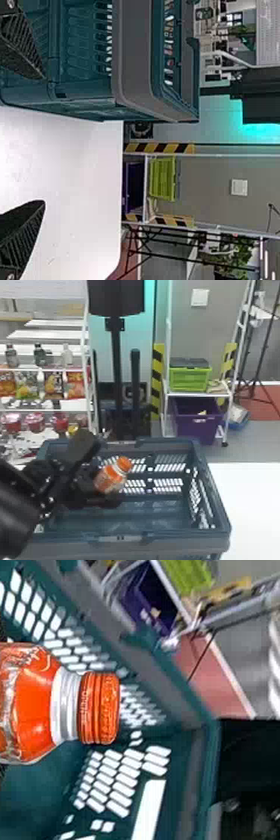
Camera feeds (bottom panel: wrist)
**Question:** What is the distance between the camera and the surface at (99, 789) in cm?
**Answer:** 40.9 cm

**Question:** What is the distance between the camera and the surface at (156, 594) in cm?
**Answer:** 174.1 cm

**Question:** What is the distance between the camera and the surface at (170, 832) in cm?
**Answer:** 30.1 cm

